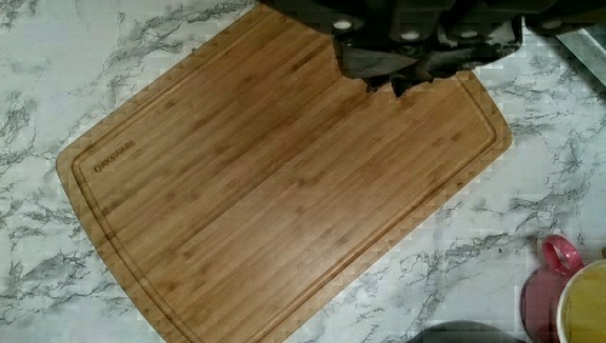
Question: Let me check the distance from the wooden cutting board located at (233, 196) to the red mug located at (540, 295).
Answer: About 31.9 cm

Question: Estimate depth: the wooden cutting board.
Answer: About 45.4 cm

